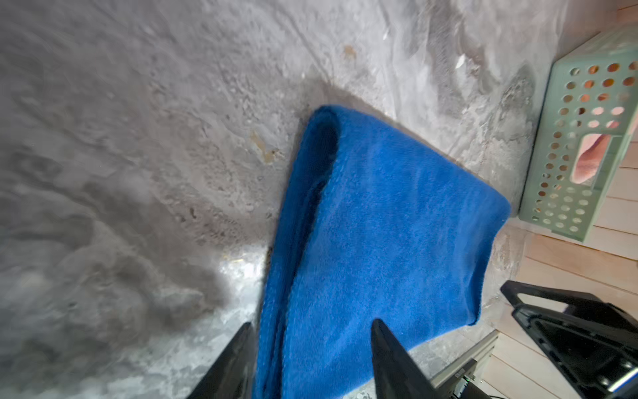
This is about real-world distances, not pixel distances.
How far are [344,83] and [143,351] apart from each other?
14.0 centimetres

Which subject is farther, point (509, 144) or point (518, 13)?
point (509, 144)

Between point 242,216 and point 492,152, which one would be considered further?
point 492,152

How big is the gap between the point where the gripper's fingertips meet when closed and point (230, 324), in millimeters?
41

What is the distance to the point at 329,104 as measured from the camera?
10.9cm

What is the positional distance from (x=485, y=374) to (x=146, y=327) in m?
0.917

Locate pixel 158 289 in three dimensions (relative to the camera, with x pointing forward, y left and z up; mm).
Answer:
(85, 59, -30)

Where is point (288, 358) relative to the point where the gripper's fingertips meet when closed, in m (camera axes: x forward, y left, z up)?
(0.025, 0.012, -0.026)

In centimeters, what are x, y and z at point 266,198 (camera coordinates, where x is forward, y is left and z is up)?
(10.2, 2.1, 0.3)

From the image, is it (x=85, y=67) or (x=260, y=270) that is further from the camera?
(x=260, y=270)

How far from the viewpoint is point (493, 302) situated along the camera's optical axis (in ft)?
1.589

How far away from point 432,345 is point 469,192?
0.208 metres

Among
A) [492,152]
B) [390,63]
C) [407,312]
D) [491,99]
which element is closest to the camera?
[390,63]

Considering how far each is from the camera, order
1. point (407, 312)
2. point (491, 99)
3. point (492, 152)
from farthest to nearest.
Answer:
1. point (492, 152)
2. point (491, 99)
3. point (407, 312)

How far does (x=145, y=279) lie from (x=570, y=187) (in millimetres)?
502

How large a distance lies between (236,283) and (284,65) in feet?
0.302

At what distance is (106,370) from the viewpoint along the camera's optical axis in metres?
0.082

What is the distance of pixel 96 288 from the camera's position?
7.4 centimetres

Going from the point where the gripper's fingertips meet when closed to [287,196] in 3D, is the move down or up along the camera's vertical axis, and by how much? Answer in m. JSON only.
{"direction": "up", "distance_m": 0.055}

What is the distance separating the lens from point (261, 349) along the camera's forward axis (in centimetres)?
11.4

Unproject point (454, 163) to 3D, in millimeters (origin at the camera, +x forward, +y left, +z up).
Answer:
(202, -129, 35)

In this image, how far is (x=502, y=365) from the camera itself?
0.634m

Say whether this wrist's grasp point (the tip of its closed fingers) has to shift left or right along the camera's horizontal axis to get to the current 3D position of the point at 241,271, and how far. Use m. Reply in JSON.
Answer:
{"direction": "left", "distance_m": 0.032}

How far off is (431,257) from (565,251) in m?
0.661

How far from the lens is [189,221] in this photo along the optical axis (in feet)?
0.281

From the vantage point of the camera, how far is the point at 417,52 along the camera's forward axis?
13.6 centimetres

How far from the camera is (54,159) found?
0.203 feet
